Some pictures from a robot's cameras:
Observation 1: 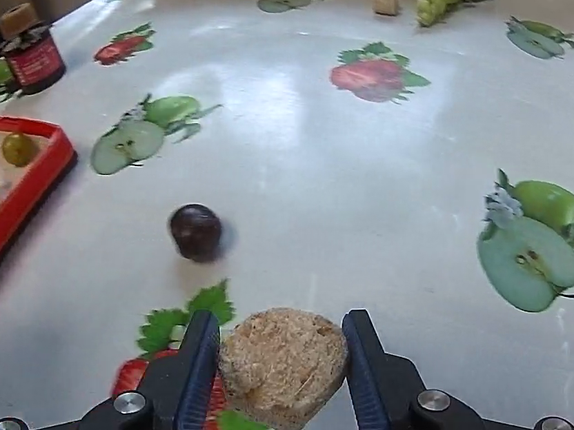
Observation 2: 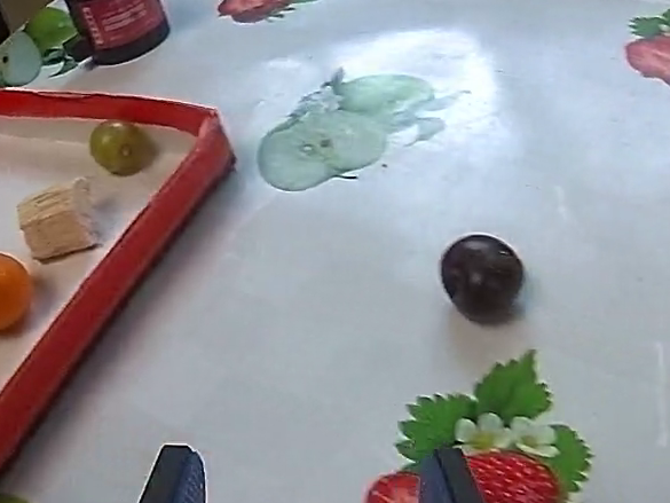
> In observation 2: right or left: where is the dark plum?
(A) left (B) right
B
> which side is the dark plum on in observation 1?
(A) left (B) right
A
